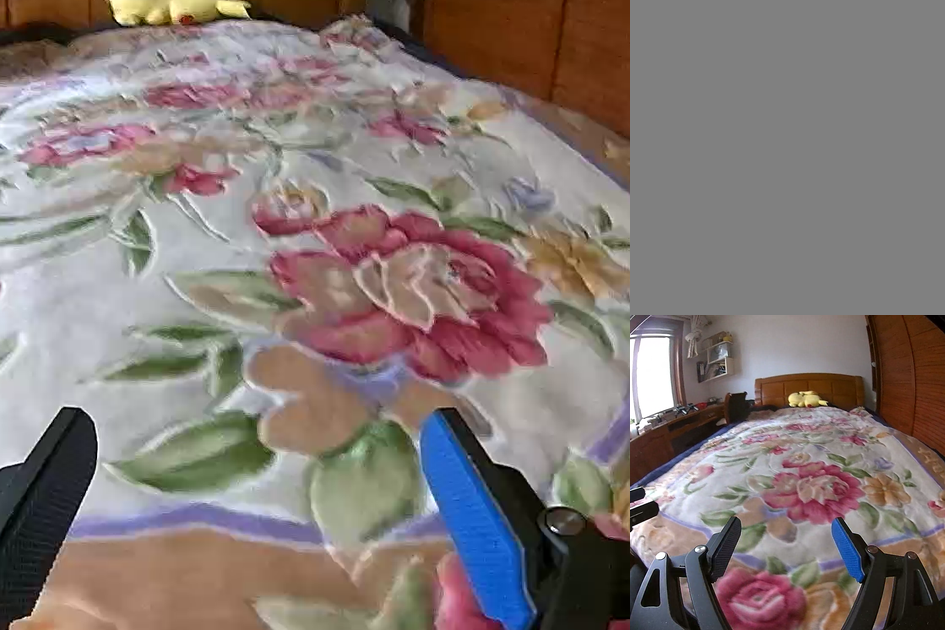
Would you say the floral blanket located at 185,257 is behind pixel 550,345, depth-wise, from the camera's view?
yep
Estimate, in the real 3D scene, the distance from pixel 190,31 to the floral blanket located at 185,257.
approx. 120.5 cm
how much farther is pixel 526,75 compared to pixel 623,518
approx. 87.2 cm
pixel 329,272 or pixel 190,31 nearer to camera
pixel 329,272
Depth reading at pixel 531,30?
approx. 105.0 cm
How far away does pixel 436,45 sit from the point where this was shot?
approx. 145.4 cm
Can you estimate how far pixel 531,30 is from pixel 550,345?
approx. 105.3 cm
